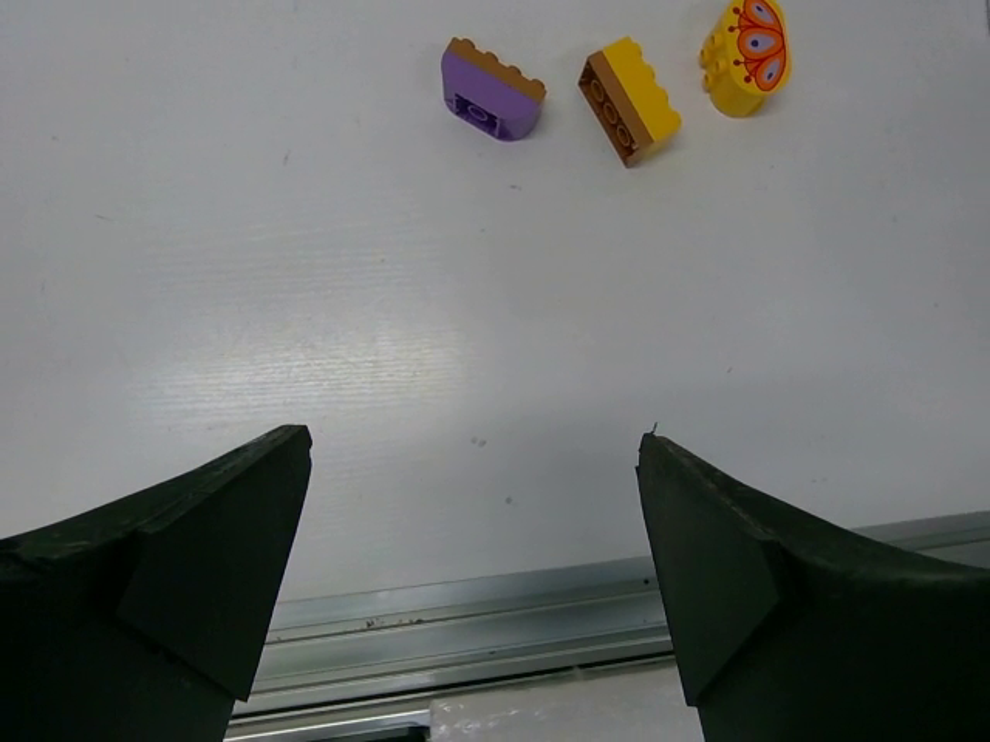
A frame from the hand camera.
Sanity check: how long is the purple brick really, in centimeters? 6.0 centimeters
